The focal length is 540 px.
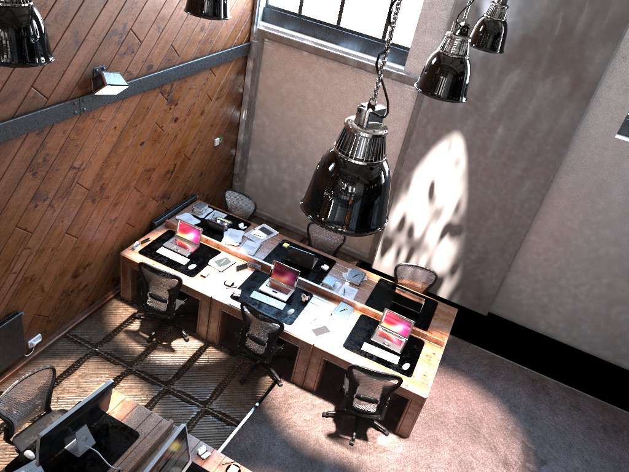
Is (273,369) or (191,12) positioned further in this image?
(273,369)

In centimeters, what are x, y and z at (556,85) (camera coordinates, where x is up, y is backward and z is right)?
(179, -647, 287)

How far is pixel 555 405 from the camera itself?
7.17m

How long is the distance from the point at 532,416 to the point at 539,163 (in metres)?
3.23

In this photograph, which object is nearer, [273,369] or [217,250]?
[273,369]

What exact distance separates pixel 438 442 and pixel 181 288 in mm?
3564

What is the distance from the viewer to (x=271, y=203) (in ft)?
30.8

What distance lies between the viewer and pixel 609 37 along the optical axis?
604 centimetres

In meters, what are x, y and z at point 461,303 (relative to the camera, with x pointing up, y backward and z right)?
(-1.03, -8.35, 2.25)

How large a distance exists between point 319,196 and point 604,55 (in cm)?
515

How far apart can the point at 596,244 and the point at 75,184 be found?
6.63 meters

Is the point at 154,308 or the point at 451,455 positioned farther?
the point at 154,308

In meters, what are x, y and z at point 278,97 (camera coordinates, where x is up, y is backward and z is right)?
(2.14, -8.41, -0.55)

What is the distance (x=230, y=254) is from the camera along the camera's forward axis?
730 cm

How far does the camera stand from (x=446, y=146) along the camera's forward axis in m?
7.34

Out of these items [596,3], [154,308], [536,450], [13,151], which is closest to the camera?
[13,151]

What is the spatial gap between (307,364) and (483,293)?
317 centimetres

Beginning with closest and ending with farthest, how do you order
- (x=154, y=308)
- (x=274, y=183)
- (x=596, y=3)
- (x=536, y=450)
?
1. (x=596, y=3)
2. (x=536, y=450)
3. (x=154, y=308)
4. (x=274, y=183)

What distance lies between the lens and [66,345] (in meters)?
6.47

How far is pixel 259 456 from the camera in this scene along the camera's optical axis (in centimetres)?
574

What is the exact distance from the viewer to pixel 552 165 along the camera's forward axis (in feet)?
22.6

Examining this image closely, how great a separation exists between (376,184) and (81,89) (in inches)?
160

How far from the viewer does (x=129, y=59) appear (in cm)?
587
